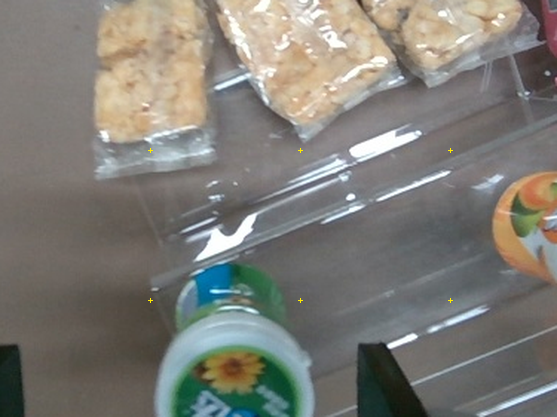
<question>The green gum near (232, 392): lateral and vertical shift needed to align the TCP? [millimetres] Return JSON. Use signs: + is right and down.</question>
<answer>{"right_mm": 10, "down_mm": 34}</answer>
